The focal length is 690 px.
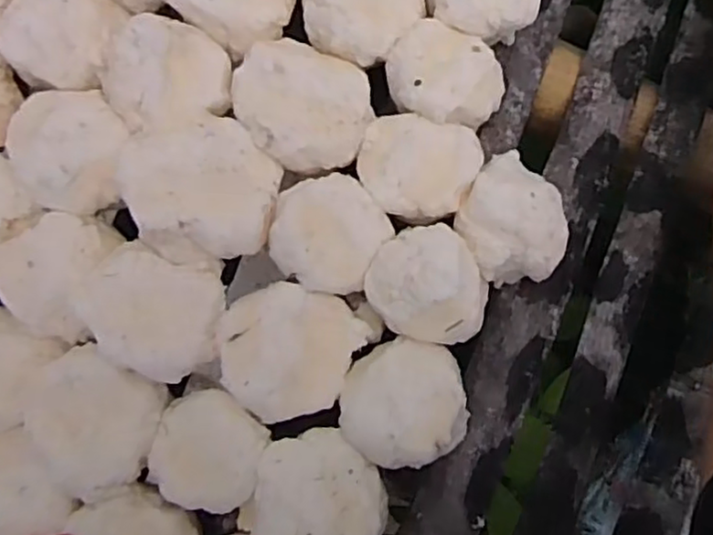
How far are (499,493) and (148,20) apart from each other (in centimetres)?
35.9

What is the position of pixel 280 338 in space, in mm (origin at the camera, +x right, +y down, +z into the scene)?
(-42, 40, 390)

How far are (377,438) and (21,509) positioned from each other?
18.6 cm

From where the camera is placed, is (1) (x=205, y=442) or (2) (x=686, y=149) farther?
(2) (x=686, y=149)

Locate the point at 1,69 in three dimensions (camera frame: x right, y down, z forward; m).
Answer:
(-0.204, -0.114, 0.422)

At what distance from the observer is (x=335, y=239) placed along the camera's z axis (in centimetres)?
39.5

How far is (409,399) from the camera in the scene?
0.380 metres

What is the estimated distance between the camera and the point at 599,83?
0.468 meters

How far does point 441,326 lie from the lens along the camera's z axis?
1.271 feet

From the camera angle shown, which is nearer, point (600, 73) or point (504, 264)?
point (504, 264)

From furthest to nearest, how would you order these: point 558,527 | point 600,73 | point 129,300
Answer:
point 600,73 > point 558,527 > point 129,300

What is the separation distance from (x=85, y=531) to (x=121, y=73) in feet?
0.820

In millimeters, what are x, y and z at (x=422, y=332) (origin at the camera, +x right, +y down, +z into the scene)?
(38, 37, 391)

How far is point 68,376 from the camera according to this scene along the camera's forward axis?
381 millimetres

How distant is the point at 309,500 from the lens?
36.8 cm

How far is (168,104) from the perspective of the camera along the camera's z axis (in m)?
0.412

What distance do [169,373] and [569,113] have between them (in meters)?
0.311

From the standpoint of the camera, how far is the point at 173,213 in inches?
15.23

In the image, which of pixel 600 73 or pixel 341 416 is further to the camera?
pixel 600 73

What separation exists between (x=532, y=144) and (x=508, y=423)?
0.212 meters

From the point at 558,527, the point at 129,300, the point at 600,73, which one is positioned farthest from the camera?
the point at 600,73

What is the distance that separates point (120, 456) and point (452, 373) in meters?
0.183

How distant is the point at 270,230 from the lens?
0.400 meters
